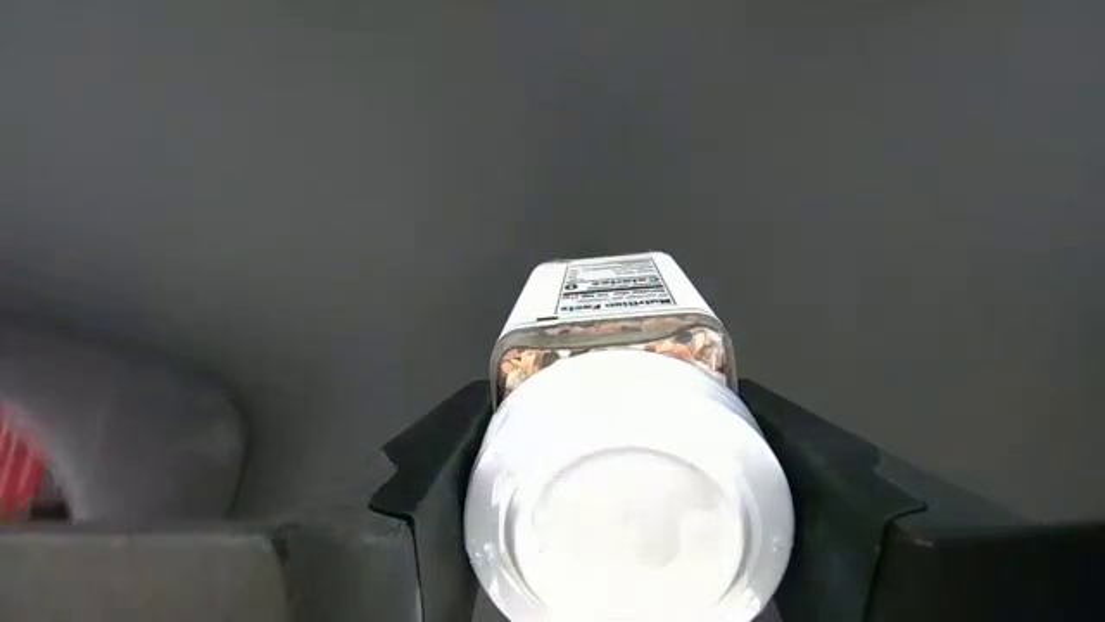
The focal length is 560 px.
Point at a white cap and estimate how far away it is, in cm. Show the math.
Pixel: (631, 515)
Opposite edges: (470, 486), (786, 486)
Size in the image = 786 - 470 = 316 px
True size ~ 4.2 cm
Depth = focal length * true size / size in the image = 560 * 4.2 / 316 = 7.4 cm
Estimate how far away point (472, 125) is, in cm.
18.4
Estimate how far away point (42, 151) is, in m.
0.173
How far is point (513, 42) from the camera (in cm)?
18.5
